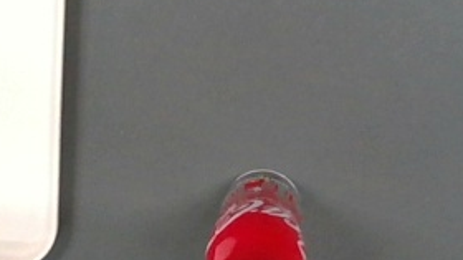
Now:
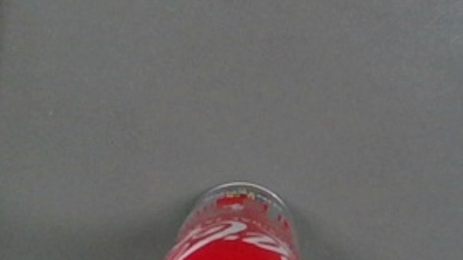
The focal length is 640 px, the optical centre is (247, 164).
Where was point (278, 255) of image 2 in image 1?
[282, 219]
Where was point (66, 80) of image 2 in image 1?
[131, 108]
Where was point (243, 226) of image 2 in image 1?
[261, 202]
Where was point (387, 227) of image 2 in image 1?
[363, 190]
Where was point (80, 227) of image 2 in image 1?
[149, 208]
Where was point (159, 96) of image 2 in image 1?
[196, 114]
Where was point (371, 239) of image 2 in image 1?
[352, 199]
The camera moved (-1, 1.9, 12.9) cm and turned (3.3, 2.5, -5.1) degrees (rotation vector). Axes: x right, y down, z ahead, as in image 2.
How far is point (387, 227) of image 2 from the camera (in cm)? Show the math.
In image 1: (363, 190)
Lens distortion: small
Corrected for the turn = (363, 190) rotated by (-3.3, -2.5, 5.1) degrees = (330, 236)
Parallax in x = 330 − 387 = -57 px
Pixels from centre = 330 − 247 = 83 px
Depth = (focal length × move right − pixels from centre × move ahead) ÷ parallax = (640 × (-1) − 83 × 12.9) ÷ (-57) = (-640 − 1070.7) ÷ (-57) = -1710.7 ÷ (-57) = 30.0 cm
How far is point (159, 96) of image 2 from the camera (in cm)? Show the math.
In image 1: (196, 114)
Lens distortion: small
Corrected for the turn = (196, 114) rotated by (-3.3, -2.5, 5.1) degrees = (171, 145)
Parallax in y = 145 − 96 = 49 px
Pixels from centre = 145 − 164 = -19 px
Depth = (focal length × move down − pixels from centre × move ahead) ÷ parallax = (640 × 1.9 − (-19) × 12.9) ÷ 49 = (1216 − (-245.1)) ÷ 49 = 1461.1 ÷ 49 = 29.8 cm
